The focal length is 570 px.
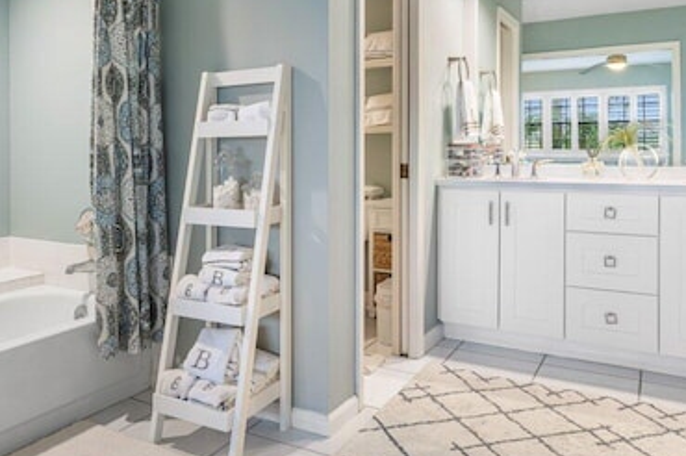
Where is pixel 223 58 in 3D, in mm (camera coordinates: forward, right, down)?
(2411, -527, -747)

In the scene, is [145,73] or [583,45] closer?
[145,73]

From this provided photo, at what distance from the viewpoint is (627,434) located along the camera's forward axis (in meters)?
2.41

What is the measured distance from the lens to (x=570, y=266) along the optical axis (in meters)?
3.08

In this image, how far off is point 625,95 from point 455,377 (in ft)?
6.24

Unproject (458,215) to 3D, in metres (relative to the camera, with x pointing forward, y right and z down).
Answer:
(3.30, 0.65, -0.08)

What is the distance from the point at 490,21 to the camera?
11.9 ft

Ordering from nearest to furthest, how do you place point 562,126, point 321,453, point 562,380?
point 321,453, point 562,380, point 562,126

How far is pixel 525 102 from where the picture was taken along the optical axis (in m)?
3.61

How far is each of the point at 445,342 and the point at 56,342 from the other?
2092 mm

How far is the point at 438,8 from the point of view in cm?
320

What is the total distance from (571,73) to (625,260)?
1.21 m

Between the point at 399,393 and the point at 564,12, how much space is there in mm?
2447

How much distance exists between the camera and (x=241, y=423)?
2.09 meters

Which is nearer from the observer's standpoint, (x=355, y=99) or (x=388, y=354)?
(x=355, y=99)

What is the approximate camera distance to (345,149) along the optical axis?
2351 millimetres

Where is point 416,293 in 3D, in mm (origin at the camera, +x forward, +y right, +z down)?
(3138, 384, 339)

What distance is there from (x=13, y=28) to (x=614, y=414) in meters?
3.75

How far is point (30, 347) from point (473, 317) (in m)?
2.26

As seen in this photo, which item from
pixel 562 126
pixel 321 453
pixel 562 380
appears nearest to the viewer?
pixel 321 453

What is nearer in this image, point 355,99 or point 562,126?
point 355,99

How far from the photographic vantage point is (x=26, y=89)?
10.6 feet

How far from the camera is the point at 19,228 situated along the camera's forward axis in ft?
11.0
